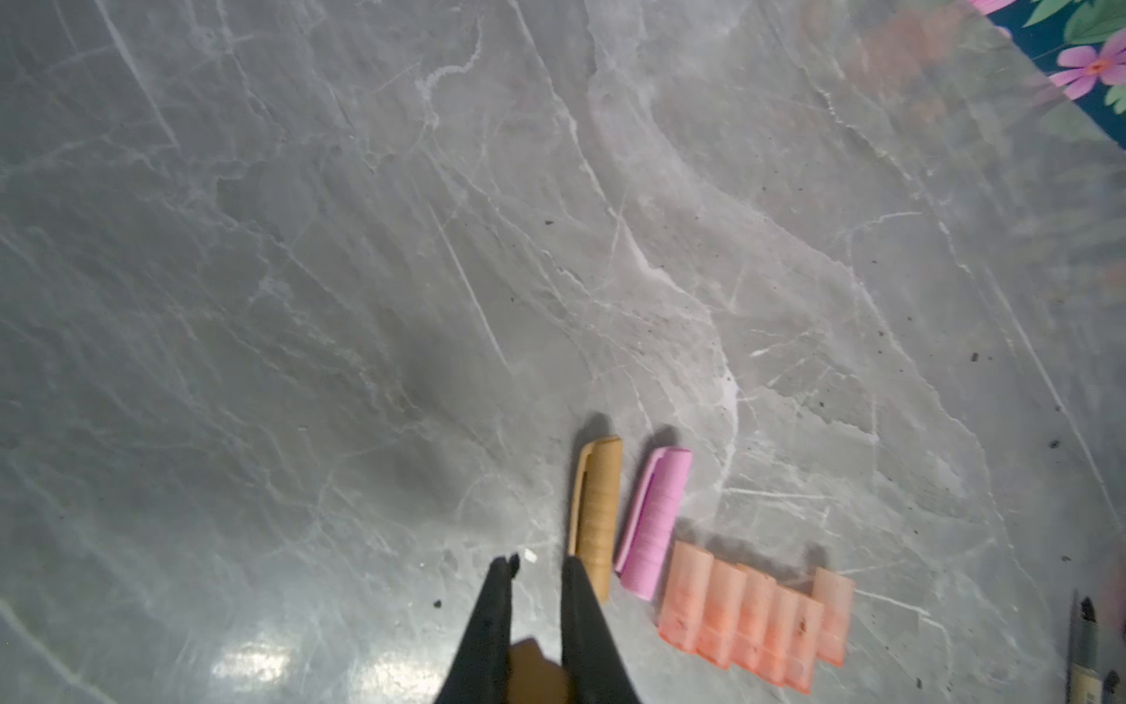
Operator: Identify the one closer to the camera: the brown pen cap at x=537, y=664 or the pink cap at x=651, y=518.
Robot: The brown pen cap
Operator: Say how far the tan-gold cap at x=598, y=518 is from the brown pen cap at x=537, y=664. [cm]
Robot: 8.1 centimetres
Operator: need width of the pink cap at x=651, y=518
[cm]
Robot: 1.8 centimetres
